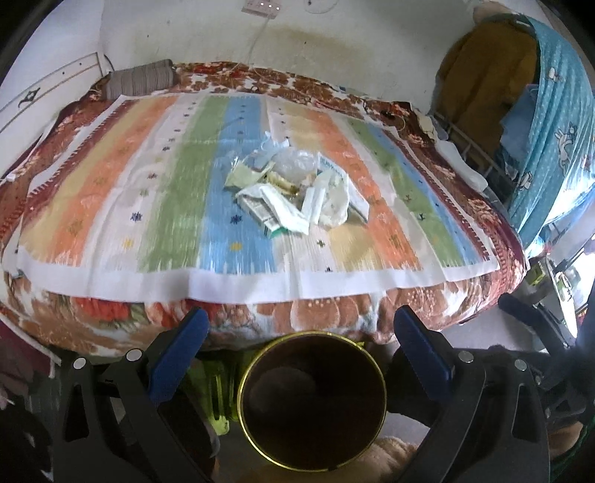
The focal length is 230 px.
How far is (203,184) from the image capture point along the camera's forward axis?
16.39 inches

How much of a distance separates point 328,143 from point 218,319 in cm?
61.4

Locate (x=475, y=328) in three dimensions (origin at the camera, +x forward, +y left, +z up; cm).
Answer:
(111.2, -115.1, -55.1)

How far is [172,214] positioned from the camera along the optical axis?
35.0 cm

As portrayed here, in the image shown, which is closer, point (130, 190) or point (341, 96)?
point (130, 190)

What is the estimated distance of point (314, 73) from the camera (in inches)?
39.46

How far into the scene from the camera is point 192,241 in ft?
1.080

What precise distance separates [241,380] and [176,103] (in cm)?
89.1

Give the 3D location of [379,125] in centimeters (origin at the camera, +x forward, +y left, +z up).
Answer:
(101.2, -40.5, 62.1)

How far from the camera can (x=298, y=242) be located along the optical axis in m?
0.385

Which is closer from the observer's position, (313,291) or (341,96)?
(313,291)

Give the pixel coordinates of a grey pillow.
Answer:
[139,77]

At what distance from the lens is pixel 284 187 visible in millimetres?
436

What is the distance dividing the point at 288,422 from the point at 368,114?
4.312 ft

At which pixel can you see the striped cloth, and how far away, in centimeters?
(178, 207), 36.3 centimeters

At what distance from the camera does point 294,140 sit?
0.631 m

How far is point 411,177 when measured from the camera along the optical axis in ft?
2.338

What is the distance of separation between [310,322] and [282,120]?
662 millimetres

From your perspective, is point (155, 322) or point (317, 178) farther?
point (317, 178)
